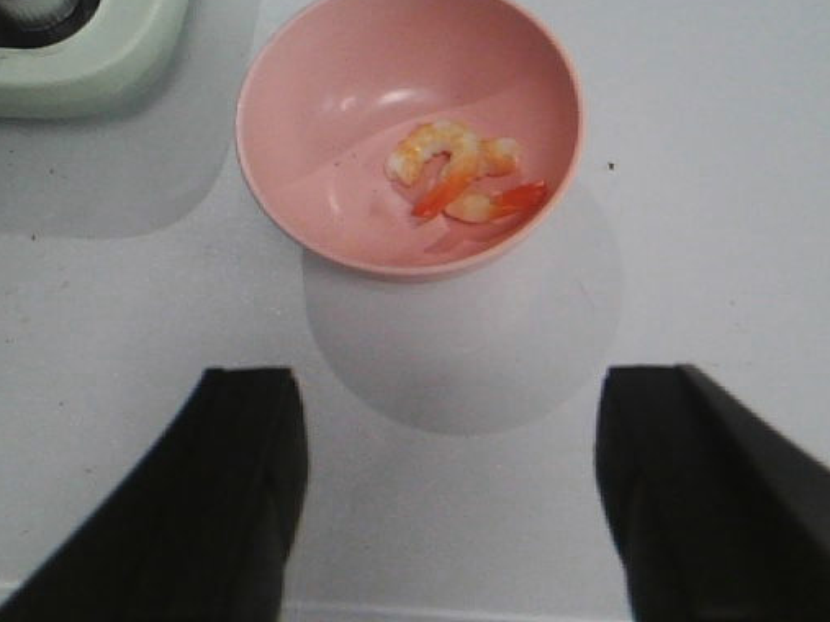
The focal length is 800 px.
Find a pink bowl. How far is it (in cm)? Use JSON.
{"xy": [388, 56], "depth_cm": 35.9}
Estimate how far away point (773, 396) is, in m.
0.32
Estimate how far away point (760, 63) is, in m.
0.39
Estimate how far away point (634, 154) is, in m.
0.37
